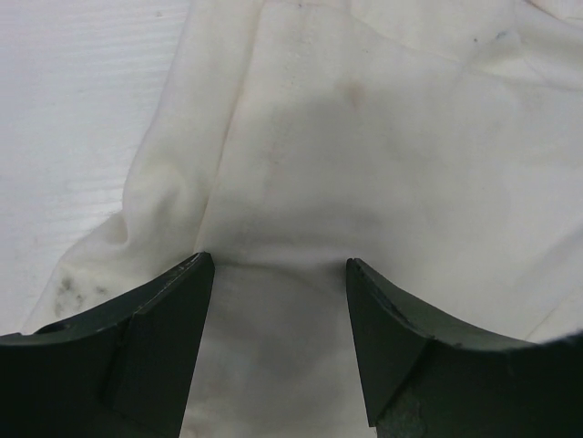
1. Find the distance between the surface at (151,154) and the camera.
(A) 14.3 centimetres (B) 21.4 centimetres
(A) 14.3 centimetres
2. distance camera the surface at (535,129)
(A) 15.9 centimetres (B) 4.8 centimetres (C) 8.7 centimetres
(A) 15.9 centimetres
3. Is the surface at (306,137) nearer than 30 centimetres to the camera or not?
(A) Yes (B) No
(A) Yes
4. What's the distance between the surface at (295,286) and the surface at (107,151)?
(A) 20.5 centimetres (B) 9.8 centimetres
(B) 9.8 centimetres
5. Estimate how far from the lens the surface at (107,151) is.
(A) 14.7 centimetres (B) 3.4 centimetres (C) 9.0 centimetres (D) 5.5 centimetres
(A) 14.7 centimetres
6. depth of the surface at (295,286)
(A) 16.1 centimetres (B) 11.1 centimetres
(A) 16.1 centimetres
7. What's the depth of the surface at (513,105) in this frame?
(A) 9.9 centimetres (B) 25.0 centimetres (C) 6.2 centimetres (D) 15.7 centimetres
(D) 15.7 centimetres
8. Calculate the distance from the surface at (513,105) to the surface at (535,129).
1.5 centimetres
